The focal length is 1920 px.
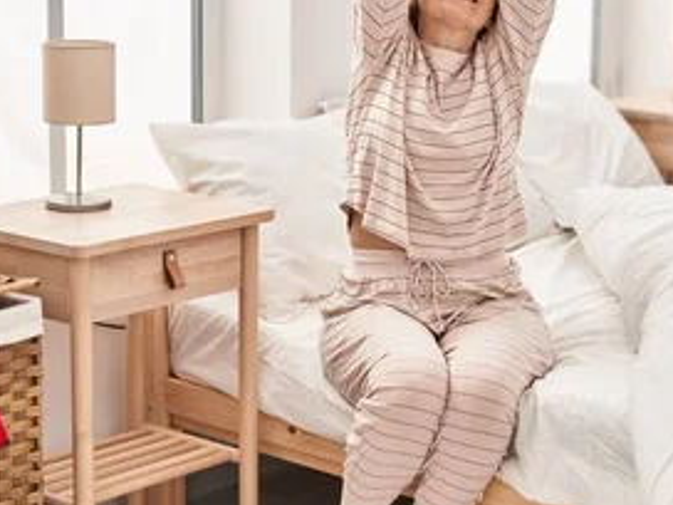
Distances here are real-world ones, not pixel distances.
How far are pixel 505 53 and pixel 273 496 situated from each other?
1.05 m

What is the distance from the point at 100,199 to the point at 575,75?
1.99m

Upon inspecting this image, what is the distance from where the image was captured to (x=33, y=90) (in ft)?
11.6

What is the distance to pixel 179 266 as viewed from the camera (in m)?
3.15

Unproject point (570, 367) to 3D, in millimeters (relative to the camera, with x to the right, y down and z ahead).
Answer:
(386, 190, 3168)

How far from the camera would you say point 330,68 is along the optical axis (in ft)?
13.0

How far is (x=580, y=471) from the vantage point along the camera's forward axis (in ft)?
9.83

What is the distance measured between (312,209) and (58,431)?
0.62m

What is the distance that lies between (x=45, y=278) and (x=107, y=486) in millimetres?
395

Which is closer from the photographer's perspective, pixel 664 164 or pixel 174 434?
pixel 174 434

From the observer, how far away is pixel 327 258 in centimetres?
357

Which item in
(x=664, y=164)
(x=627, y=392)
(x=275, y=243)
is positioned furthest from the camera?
(x=664, y=164)

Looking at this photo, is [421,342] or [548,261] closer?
[421,342]

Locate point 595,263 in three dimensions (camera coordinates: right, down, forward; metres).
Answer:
(0.49, 0.02, 3.63)

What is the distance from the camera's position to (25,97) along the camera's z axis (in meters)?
3.54

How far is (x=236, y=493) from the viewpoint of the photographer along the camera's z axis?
3.82m

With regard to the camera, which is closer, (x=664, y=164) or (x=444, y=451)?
(x=444, y=451)

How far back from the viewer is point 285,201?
11.7ft

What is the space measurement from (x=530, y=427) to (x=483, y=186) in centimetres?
46

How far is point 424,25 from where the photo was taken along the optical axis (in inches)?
131

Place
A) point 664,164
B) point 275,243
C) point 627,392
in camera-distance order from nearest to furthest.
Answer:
point 627,392
point 275,243
point 664,164

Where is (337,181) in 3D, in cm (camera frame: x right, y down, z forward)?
(0, -13, 364)

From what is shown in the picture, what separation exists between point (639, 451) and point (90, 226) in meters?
0.94
